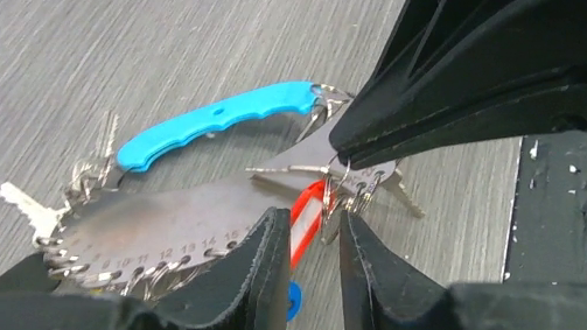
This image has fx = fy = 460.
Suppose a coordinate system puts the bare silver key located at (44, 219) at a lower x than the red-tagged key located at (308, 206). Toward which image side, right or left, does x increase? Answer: right
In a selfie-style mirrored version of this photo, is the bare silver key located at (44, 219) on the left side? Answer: no
